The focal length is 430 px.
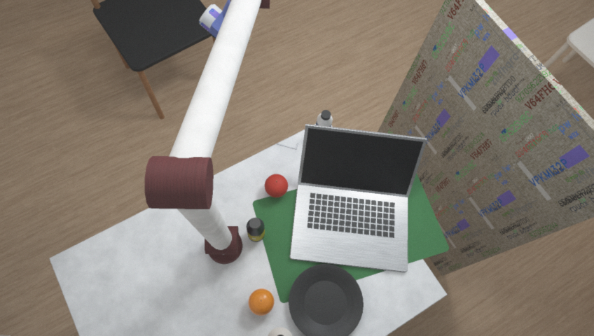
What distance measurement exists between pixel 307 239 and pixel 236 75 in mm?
638

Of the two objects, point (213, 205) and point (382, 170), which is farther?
point (382, 170)

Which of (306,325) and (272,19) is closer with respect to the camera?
(306,325)

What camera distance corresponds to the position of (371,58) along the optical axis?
8.208 ft

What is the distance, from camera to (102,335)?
1156mm

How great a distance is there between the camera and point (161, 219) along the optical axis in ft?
4.211

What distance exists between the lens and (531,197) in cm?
125.8

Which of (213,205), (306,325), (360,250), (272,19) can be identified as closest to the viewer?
(213,205)

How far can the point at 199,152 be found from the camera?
64.4 centimetres

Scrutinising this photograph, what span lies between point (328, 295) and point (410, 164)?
1.470 ft

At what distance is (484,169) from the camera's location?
1.390m

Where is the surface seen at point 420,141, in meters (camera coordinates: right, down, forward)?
(0.351, -0.077, 1.224)

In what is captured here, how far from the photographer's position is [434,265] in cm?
206.8

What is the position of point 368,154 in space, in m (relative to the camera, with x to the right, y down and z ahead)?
(0.207, -0.040, 1.259)

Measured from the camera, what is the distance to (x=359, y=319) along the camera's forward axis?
1190 mm

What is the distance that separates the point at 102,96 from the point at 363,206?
1661 mm

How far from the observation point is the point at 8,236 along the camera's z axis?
2000 mm

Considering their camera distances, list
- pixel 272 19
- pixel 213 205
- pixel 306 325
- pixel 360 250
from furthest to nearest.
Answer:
pixel 272 19
pixel 360 250
pixel 306 325
pixel 213 205

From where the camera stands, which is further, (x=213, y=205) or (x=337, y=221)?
(x=337, y=221)

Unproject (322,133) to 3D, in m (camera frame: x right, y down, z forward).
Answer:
(0.073, -0.099, 1.227)

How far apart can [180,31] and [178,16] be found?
0.087 metres

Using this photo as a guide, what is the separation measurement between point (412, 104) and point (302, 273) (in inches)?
29.98

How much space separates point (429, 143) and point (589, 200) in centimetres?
60.3
